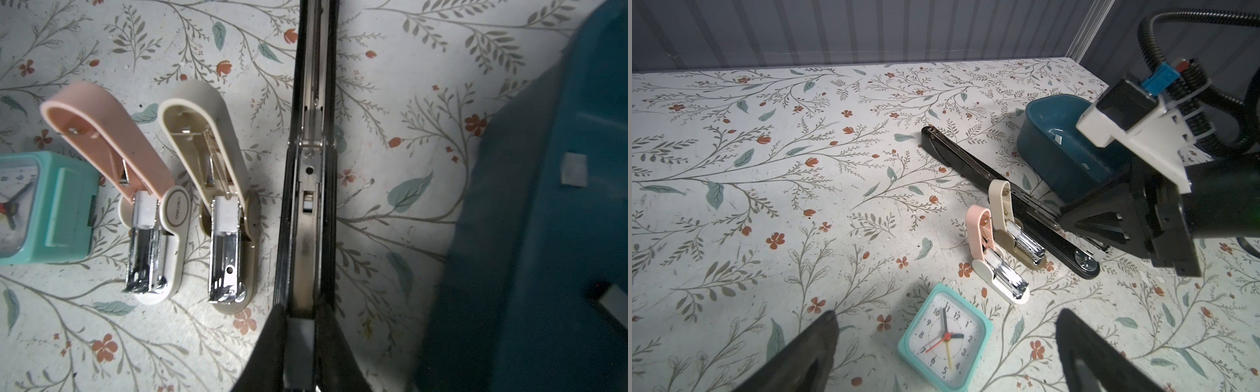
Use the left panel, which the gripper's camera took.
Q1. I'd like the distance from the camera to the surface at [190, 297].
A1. Roughly 135 millimetres.

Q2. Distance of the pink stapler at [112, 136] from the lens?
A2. Roughly 91 millimetres.

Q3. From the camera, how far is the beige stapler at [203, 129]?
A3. Roughly 86 millimetres.

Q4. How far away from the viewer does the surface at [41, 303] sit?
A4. Roughly 142 millimetres.

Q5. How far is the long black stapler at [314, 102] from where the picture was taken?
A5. Roughly 121 millimetres.

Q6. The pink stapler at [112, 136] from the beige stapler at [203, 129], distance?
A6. Roughly 40 millimetres.

